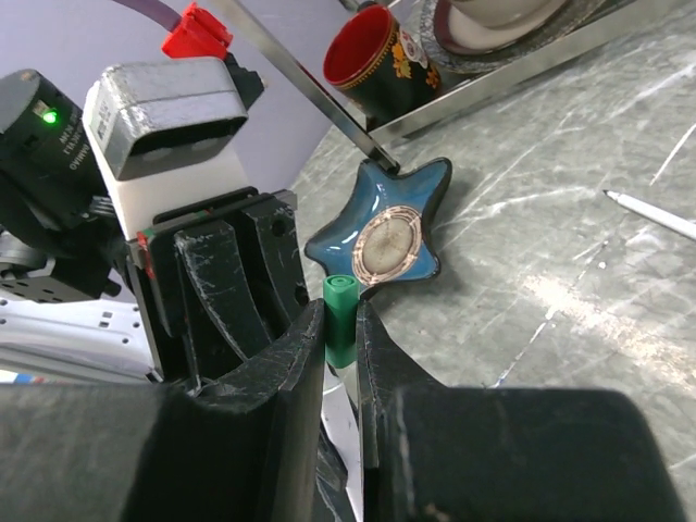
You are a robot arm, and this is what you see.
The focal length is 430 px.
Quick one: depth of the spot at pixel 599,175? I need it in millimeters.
The spot at pixel 599,175 sits about 377 mm away.
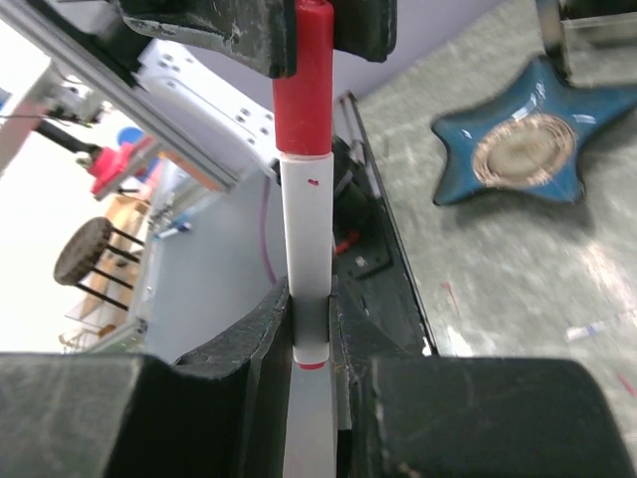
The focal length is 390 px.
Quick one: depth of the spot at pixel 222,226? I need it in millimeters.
The spot at pixel 222,226 sits about 757 mm away.
